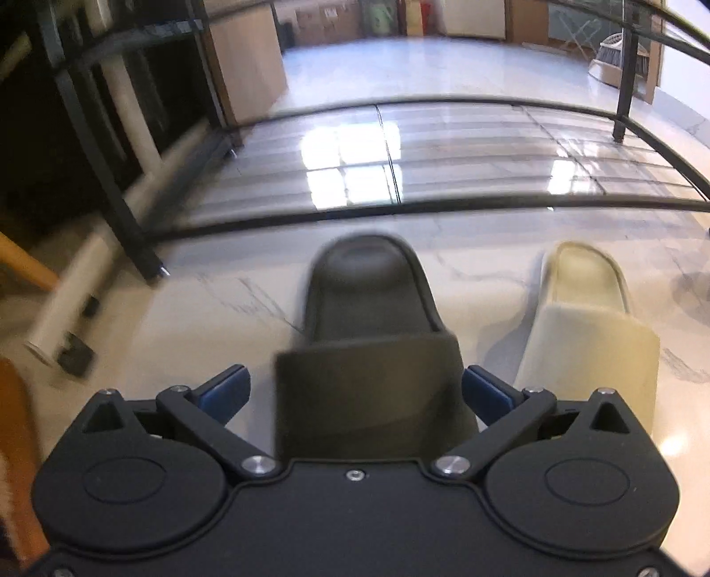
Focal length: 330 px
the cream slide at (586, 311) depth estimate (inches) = 6.4
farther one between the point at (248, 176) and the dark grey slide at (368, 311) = point at (248, 176)
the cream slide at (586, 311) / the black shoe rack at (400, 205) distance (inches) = 6.4
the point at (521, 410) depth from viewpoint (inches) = 2.9
